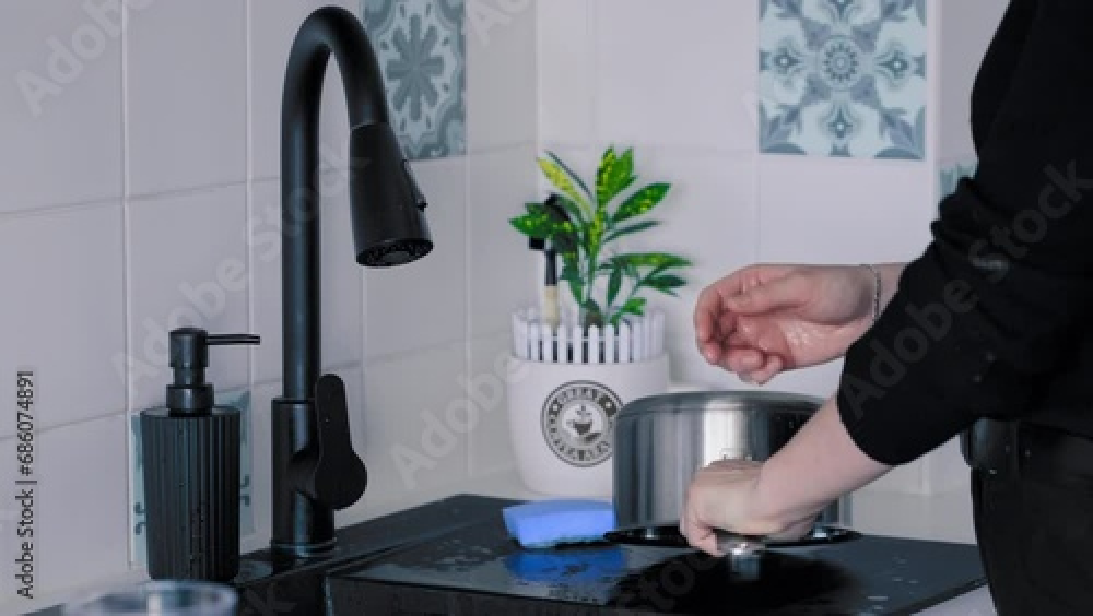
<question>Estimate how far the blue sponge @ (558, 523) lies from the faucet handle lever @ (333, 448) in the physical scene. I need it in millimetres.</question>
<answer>About 181 mm.</answer>
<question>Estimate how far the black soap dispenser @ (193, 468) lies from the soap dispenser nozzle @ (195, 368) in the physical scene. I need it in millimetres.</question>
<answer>About 76 mm.</answer>
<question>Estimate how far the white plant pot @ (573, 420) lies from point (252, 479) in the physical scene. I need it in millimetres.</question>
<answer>About 307 mm.</answer>
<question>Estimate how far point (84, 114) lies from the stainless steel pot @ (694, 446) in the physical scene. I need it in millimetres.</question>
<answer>About 514 mm.</answer>
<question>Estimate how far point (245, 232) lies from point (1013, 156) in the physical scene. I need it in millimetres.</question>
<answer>About 838 mm.</answer>
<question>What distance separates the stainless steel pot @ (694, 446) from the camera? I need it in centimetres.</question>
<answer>The stainless steel pot @ (694, 446) sits about 253.1 cm away.</answer>
